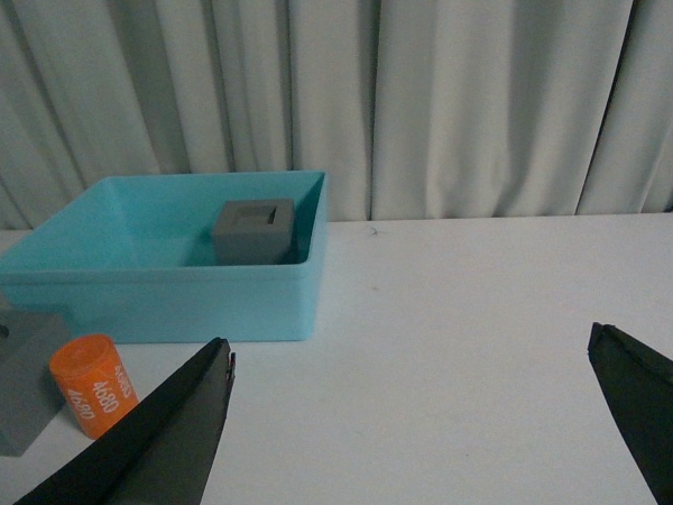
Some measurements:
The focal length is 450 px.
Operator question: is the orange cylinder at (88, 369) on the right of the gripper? Nope
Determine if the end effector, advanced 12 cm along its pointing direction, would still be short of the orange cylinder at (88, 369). Yep
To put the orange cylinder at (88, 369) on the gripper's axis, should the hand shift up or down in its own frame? Down
